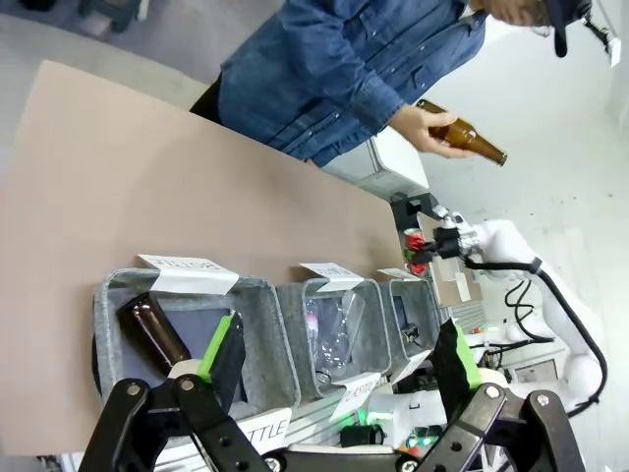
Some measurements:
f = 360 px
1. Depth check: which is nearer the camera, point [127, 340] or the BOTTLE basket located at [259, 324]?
point [127, 340]
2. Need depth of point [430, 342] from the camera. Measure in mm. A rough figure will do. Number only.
1123
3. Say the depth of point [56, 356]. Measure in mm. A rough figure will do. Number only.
369
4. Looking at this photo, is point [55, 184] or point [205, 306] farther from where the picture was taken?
point [205, 306]
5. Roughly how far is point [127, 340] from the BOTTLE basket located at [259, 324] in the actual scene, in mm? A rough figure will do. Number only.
230
